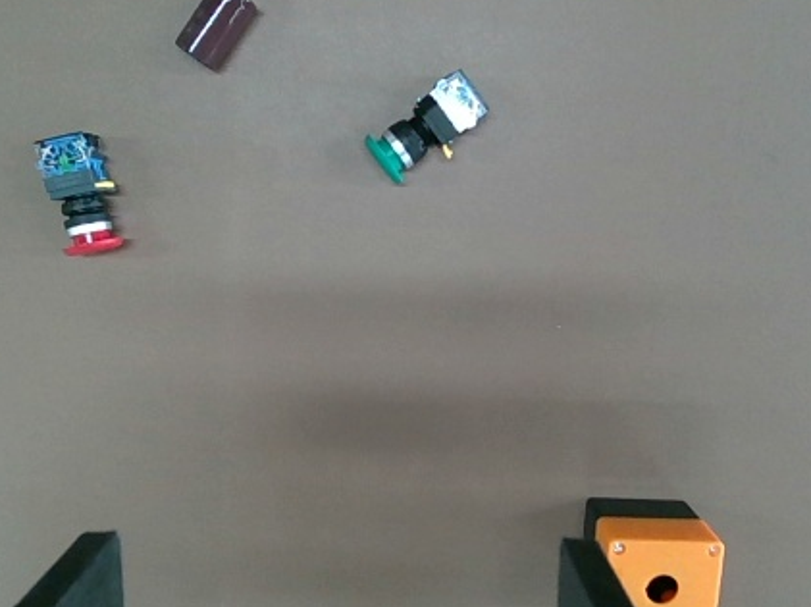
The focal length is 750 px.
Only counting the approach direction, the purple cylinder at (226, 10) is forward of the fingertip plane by 337 millimeters.
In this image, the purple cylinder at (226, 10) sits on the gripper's left.
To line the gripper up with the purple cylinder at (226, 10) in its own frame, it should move 94 millimeters to the left and 196 millimeters up.
